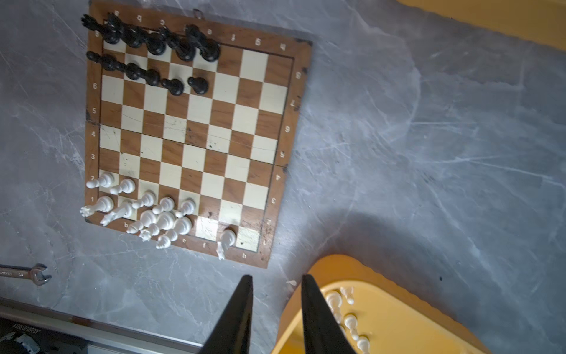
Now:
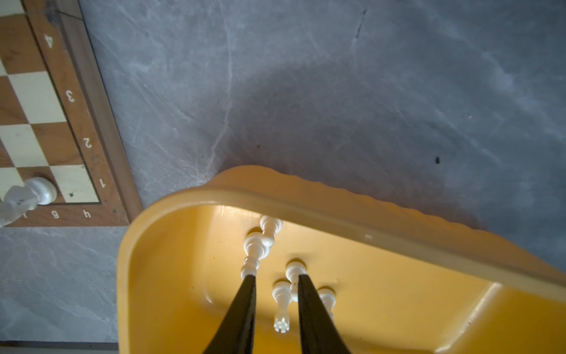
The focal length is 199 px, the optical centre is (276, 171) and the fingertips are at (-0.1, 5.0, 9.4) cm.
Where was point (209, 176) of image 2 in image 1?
[318, 253]
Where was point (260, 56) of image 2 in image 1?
[367, 206]
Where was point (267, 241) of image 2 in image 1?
[341, 298]
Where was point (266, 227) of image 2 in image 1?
[343, 291]
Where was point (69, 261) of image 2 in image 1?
[198, 276]
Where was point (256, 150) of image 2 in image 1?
[349, 246]
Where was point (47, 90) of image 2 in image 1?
[263, 193]
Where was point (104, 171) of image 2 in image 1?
[269, 237]
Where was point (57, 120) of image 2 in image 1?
[259, 207]
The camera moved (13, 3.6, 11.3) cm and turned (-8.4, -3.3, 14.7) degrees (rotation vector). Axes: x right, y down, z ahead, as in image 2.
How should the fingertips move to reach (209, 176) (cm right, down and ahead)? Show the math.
Same point in image 1: (318, 253)
Lens distortion: small
With the camera's turn undone = (318, 253) rotated by (8.4, 3.3, -14.7) degrees = (343, 208)
Parallax in x = 343 - 209 = 134 px
Pixels from centre = 343 - 276 = 67 px
Depth = (focal length * move right - pixels from centre * move ahead) / parallax = (199 * 13 - 67 * 11.3) / 134 = (2587 - 757.1) / 134 = 1829.9 / 134 = 13.7 cm
Right of the camera = (x - centre x) * depth / focal length = (209 - 276) * 13.7 / 199 = -4.6 cm
Down from the camera = (y - centre y) * depth / focal length = (176 - 171) * 13.7 / 199 = 0.3 cm
From the fingertips = (right, down, depth) - fingertips = (-4.6, 0.3, 13.7) - (-0.1, 5.0, 9.4) = (-4.5, -4.7, 4.3) cm
Is that point where the fingertips would close? no
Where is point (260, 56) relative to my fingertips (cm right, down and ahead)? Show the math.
Same point in image 1: (367, 206)
Lens distortion: small
With the camera's turn undone = (367, 206) rotated by (8.4, 3.3, -14.7) degrees = (383, 151)
Parallax in x = 383 - 260 = 123 px
Pixels from centre = 383 - 276 = 107 px
Depth = (focal length * move right - pixels from centre * move ahead) / parallax = (199 * 13 - 107 * 11.3) / 123 = (2587 - 1209.1) / 123 = 1377.9 / 123 = 11.2 cm
Right of the camera: about -0.9 cm
Down from the camera: about -6.1 cm
From the fingertips = (right, down, depth) - fingertips = (-0.9, -6.1, 11.2) - (-0.1, 5.0, 9.4) = (-0.8, -11.1, 1.8) cm
Is that point where the fingertips would close? no
